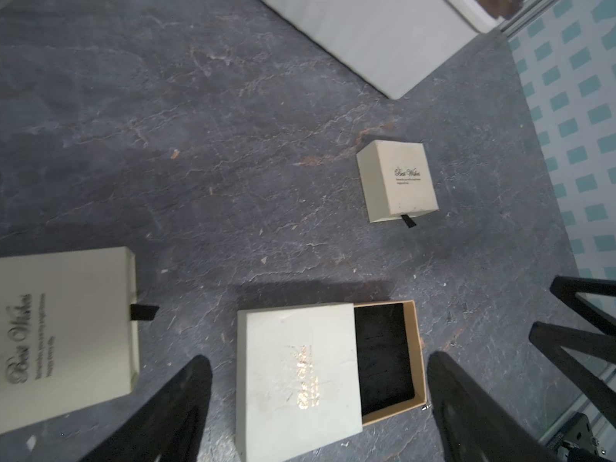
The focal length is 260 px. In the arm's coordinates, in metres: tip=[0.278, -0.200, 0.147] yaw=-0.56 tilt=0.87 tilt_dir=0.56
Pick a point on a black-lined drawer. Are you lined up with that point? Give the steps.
Black-lined drawer: at (383, 356)
Where the gripper would land if lowered vertically: (251, 340)
Offset right in the picture ≈ 0.131 m
Offset up in the picture ≈ -0.022 m
Picture right, in the arm's axes = (cos(yaw), sin(yaw)) = (cos(-0.56), sin(-0.56)) = (0.847, -0.531)
Picture up, in the arm's axes = (-sin(yaw), cos(yaw)) = (0.531, 0.847)
Move = offset right * picture right + offset up * picture up = 0.131 * (0.847, -0.531) + (-0.022) * (0.531, 0.847) = (0.099, -0.088) m
New position = tip + move = (0.278, -0.200) + (0.099, -0.088) = (0.377, -0.288) m
Distance to move = sqrt(0.099^2 + (-0.088)^2) = 0.132 m
Lined up (within 0.02 m)? 0.132 >= 0.02, so no
